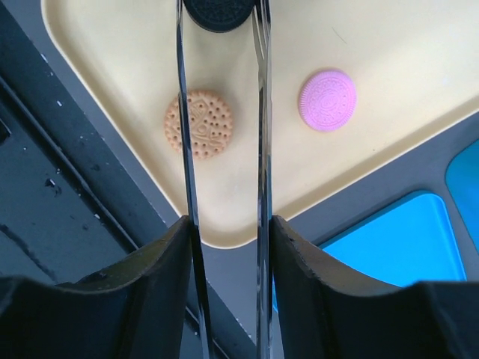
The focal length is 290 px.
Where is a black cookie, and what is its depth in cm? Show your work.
Pixel: (217, 15)
Edges: (191, 16), (248, 16)
Span in the image = 248 - 191 = 57 px
Physical span ≈ 3.6 cm
Depth = focal length · physical span / span in the image = 290 · 3.6 / 57 = 18.3 cm
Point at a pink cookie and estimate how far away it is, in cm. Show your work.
Pixel: (328, 93)
Edges: (327, 70), (327, 130)
Span in the image = 130 - 70 = 60 px
Physical span ≈ 4.4 cm
Depth = focal length · physical span / span in the image = 290 · 4.4 / 60 = 21.3 cm
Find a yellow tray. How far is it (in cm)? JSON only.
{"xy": [408, 52], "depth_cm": 22.2}
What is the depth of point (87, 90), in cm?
18.4
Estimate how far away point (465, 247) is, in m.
0.31
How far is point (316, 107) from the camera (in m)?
0.22
